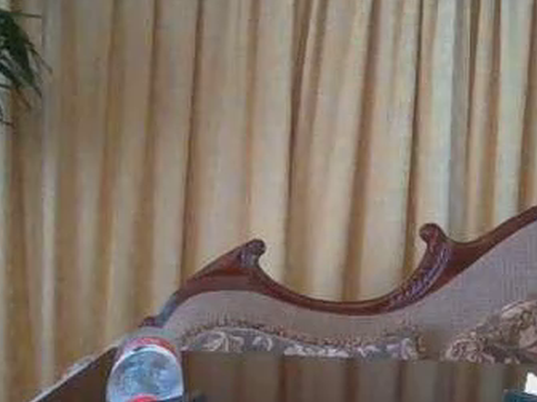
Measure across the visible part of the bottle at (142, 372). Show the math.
True size ≈ 6.9 cm
Endpoints: (106, 394), (177, 351)
Apparent size = sqrt((177 - 106)^2 + (394 - 351)^2) = 83 px
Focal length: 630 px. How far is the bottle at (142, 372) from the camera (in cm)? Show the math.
Depth = focal length * true size / apparent size = 630 * 6.9 / 83 = 52.4 cm
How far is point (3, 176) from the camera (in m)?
2.399
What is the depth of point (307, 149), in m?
2.498
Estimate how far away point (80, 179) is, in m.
2.431
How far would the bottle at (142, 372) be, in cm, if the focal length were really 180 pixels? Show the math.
Depth = focal length * true size / apparent size = 180 * 6.9 / 83 = 15.0 cm
